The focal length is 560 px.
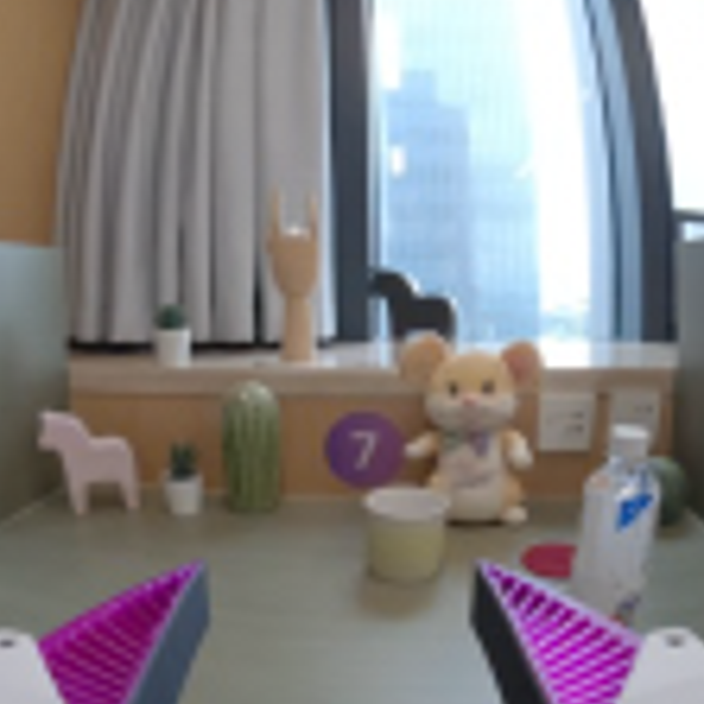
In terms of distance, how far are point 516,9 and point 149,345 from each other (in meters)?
1.345

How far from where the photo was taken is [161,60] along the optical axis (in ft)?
3.524

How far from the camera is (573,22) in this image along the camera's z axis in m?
1.320

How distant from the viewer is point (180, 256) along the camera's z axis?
110.0 centimetres

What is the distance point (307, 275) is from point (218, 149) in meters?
0.404

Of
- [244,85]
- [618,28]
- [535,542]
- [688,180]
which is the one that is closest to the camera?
[535,542]

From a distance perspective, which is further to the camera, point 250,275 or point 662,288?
point 662,288

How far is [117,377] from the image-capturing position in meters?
0.850

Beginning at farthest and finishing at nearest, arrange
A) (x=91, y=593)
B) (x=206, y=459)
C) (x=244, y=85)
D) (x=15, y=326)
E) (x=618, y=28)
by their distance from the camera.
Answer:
(x=618, y=28) → (x=244, y=85) → (x=206, y=459) → (x=15, y=326) → (x=91, y=593)

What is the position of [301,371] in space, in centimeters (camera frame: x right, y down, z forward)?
(-7.5, 2.8, 82.5)

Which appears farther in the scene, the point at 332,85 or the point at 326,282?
the point at 332,85

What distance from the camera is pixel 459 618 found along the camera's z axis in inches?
19.54

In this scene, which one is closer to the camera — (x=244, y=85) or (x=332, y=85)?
(x=244, y=85)

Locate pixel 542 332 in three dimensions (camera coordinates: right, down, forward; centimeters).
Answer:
(50.5, -5.1, 141.5)

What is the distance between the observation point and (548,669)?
0.094 m

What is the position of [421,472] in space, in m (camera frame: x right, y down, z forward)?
(0.106, 0.181, 0.821)

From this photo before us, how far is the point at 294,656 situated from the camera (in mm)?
437

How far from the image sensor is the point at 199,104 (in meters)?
1.065

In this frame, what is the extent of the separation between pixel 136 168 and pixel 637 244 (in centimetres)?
120.2

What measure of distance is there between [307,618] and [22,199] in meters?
1.048

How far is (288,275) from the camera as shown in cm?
90.1

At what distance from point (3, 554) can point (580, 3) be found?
6.175 ft

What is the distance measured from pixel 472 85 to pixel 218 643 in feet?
4.604
